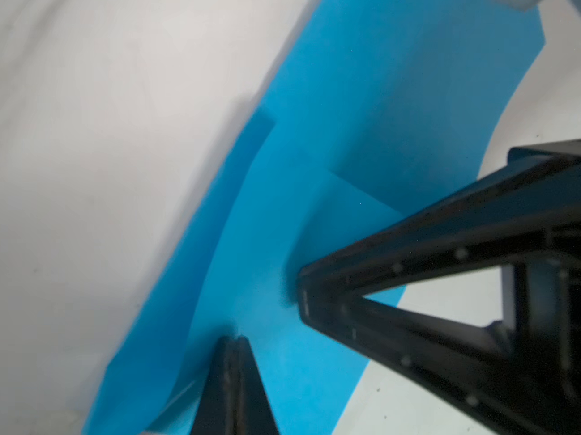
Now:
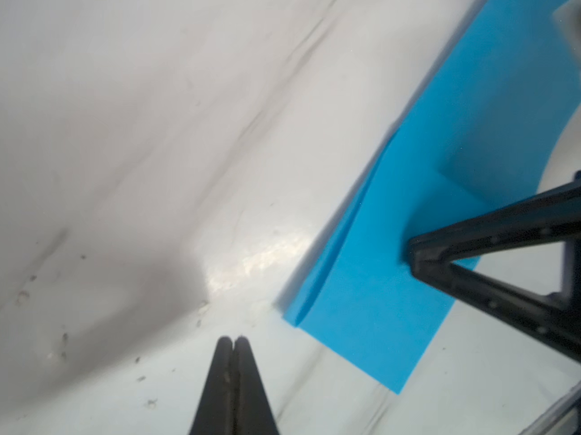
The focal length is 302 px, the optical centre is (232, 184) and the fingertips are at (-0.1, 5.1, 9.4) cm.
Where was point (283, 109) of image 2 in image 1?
[19, 115]
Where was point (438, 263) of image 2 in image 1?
[331, 304]
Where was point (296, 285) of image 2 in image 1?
[114, 376]
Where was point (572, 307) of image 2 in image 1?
[515, 352]
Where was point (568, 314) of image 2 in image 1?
[509, 366]
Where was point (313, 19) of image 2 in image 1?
out of view
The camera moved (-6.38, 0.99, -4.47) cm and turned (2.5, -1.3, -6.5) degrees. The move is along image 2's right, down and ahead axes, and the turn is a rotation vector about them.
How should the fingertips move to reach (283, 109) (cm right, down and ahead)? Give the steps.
Same point in image 1: (19, 115)
Lens distortion: small
Corrected for the turn = (19, 115) rotated by (-2.5, 1.3, 6.5) degrees = (39, 107)
Shift in x = 39 - 283 = -244 px
Pixels from centre = 39 - 232 = -193 px
Depth = (focal length × move right - pixels from centre × move ahead) / shift = (302 × (-6.38) - (-193) × (-4.47)) / (-244) = (-1926.76 - 862.71) / (-244) = -2789.47 / (-244) = 11.4 cm
Right of the camera = (x - centre x) × depth / focal length = (283 - 232) × 11.4 / 302 = 1.9 cm
Down from the camera = (y - centre y) × depth / focal length = (109 - 184) × 11.4 / 302 = -2.8 cm
From the fingertips = (right, down, depth) - fingertips = (1.9, -2.8, 11.4) - (-0.1, 5.1, 9.4) = (2.0, -7.9, 2.0) cm
Between the fingers? no
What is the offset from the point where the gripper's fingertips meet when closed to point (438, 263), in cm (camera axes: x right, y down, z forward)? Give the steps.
Same point in image 1: (331, 304)
Lens distortion: small
Corrected for the turn = (331, 304) rotated by (-2.5, 1.3, 6.5) degrees = (325, 332)
Shift in x = 325 - 438 = -113 px
Pixels from centre = 325 - 232 = 93 px
Depth = (focal length × move right - pixels from centre × move ahead) / shift = (302 × (-6.38) - 93 × (-4.47)) / (-113) = (-1926.76 - (-415.71)) / (-113) = -1511.05 / (-113) = 13.4 cm
Right of the camera ≈ 9.2 cm
Down from the camera ≈ 3.3 cm
From the fingertips = (right, down, depth) - fingertips = (9.2, 3.3, 13.4) - (-0.1, 5.1, 9.4) = (9.3, -1.8, 4.0) cm
Between the fingers? no
